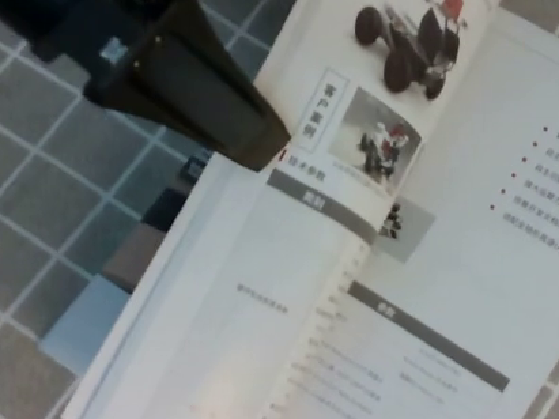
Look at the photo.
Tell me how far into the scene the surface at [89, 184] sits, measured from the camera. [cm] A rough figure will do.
43

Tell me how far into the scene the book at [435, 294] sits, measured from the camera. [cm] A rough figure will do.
40

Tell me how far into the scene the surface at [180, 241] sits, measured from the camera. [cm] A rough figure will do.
35

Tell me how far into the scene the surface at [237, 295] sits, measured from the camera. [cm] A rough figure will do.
35

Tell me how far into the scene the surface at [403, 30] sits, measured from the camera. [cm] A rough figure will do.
38

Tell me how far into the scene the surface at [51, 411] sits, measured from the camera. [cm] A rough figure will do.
40

